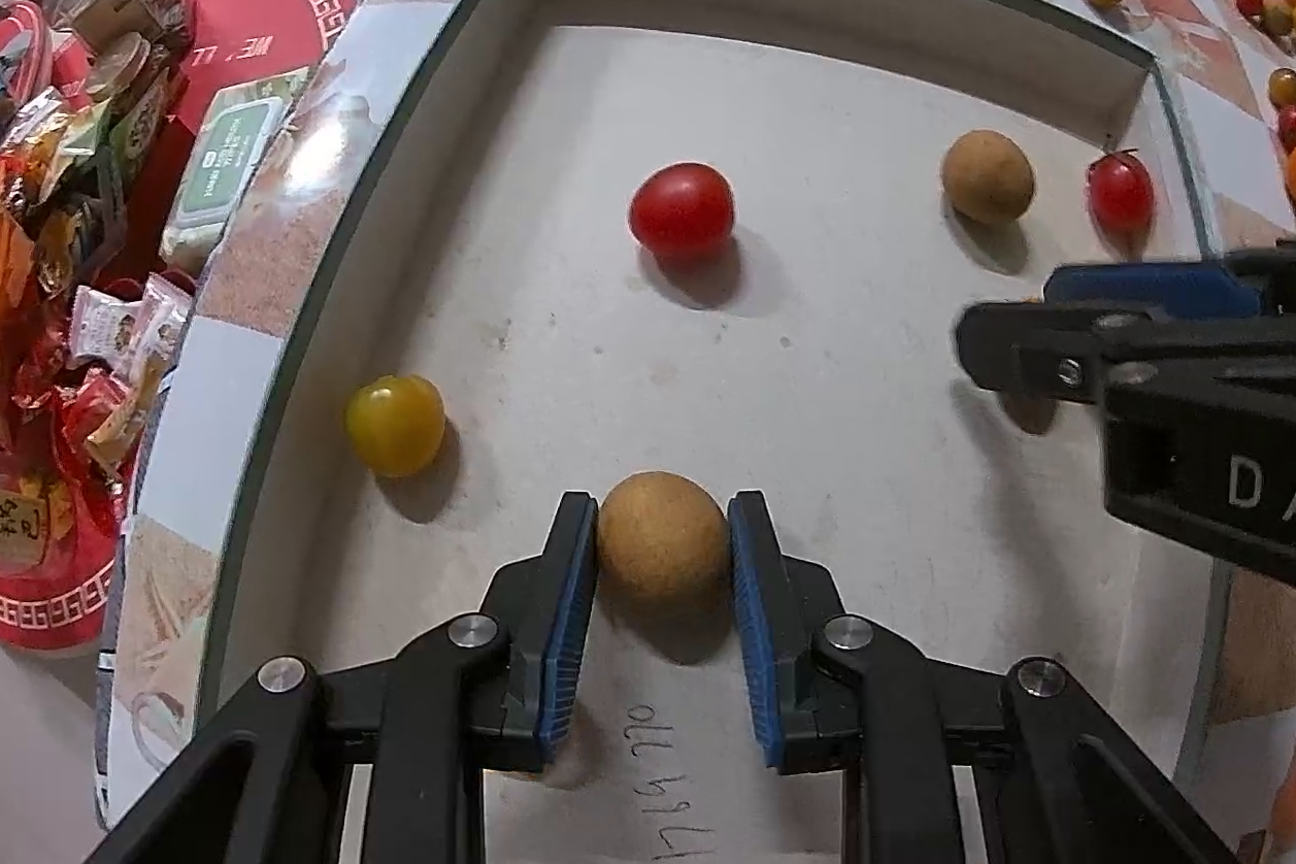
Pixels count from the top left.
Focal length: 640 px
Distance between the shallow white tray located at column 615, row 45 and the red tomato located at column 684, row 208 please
7.8 centimeters.
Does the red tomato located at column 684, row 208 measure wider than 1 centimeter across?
Yes.
